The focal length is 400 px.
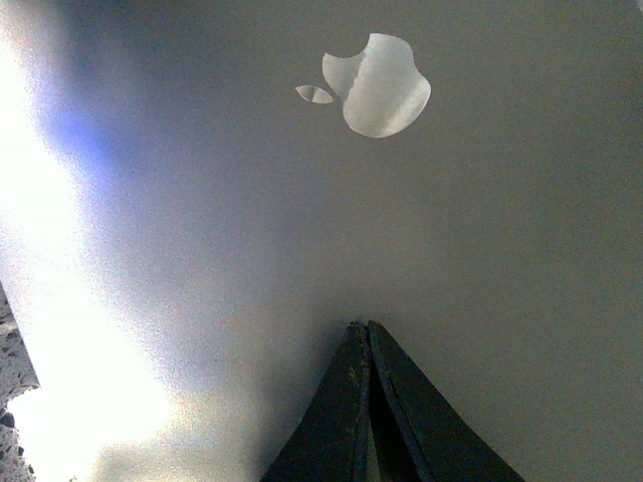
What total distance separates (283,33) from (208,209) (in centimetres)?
5.5

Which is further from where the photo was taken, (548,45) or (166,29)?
(548,45)

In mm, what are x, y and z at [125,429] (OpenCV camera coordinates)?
(-44, 41, 89)

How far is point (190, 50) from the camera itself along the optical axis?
106 millimetres

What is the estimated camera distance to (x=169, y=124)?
0.336 feet

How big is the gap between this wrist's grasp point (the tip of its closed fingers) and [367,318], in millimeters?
6

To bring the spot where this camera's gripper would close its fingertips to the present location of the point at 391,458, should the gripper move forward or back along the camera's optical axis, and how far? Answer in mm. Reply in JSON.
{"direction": "back", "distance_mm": 25}

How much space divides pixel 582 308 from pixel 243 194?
0.322ft

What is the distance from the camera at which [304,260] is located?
10.3cm

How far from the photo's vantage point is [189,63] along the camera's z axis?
4.17 inches

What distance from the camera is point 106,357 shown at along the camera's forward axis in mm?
91

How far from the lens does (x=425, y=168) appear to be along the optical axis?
0.369 ft

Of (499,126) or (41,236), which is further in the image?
(499,126)

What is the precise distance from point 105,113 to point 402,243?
3.28 inches

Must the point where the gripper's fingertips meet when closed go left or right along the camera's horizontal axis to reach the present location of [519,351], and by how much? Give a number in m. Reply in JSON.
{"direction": "right", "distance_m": 0.045}

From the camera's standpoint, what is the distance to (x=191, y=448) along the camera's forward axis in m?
0.090

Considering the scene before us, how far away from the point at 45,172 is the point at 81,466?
68mm

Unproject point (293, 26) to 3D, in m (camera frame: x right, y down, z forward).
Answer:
(-0.008, -0.062, 0.113)

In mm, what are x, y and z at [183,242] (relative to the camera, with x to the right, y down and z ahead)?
(-34, -1, 98)

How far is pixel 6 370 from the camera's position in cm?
8.8

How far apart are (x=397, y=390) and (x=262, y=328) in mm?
38

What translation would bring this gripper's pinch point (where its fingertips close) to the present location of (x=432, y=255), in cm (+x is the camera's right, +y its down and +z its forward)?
(2.2, -2.0, 0.8)

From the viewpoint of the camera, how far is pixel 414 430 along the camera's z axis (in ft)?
0.212
